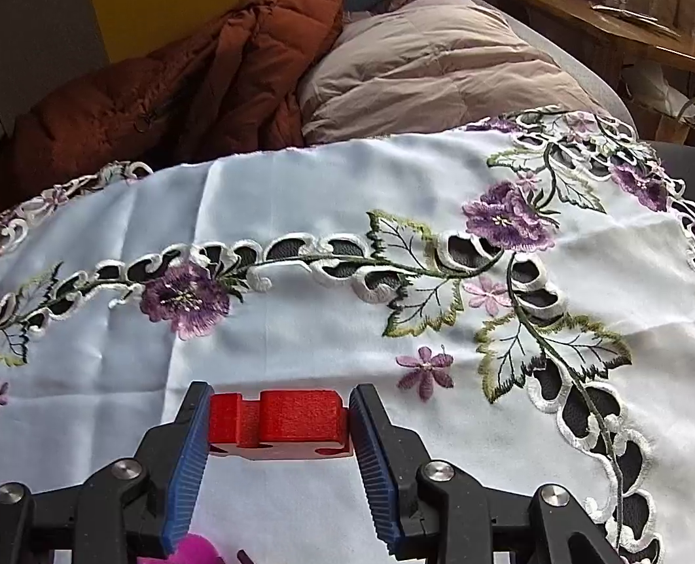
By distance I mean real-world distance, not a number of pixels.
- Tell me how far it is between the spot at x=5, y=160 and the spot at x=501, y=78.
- Just about 0.915 m.
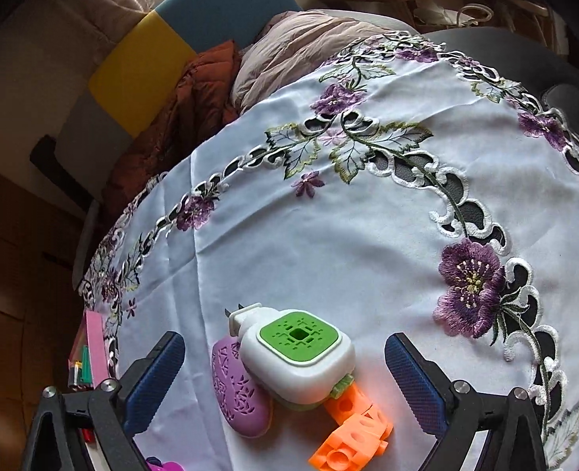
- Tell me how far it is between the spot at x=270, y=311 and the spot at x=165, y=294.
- Just about 0.158 m.
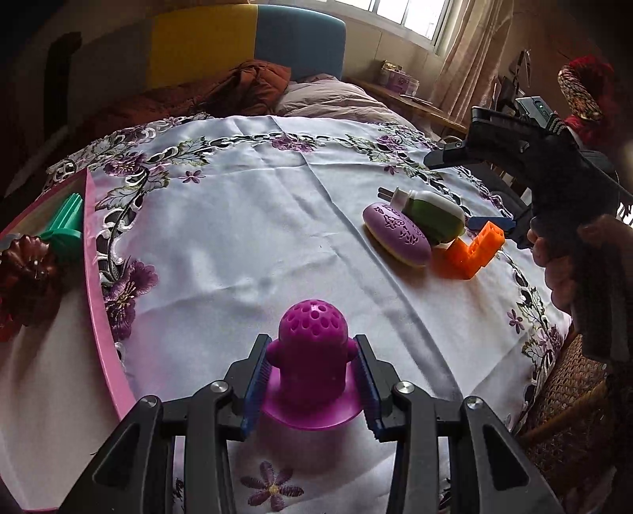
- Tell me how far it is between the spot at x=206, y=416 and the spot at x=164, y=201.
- Just about 0.196 m.
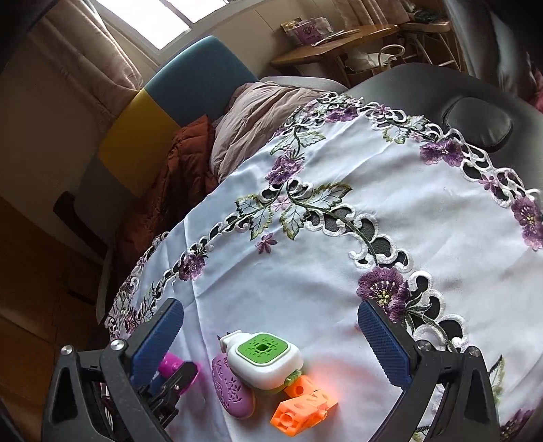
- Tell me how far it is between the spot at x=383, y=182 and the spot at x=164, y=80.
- Just about 0.899 m.
